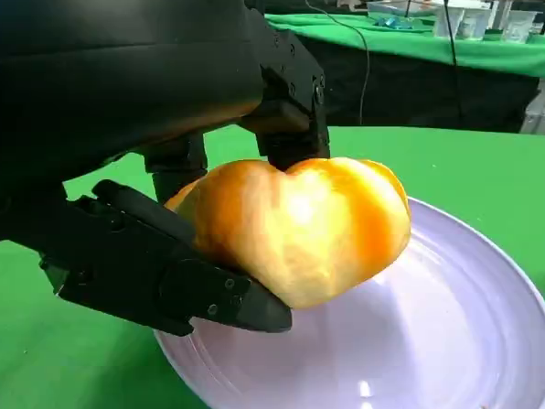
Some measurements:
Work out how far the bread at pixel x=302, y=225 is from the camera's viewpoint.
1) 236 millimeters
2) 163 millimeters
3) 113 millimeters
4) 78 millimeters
3) 113 millimeters
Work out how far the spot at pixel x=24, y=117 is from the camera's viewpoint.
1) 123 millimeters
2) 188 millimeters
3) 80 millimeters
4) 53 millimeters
4) 53 millimeters
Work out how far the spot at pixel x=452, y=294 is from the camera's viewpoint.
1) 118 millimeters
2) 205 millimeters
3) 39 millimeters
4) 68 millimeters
2) 205 millimeters
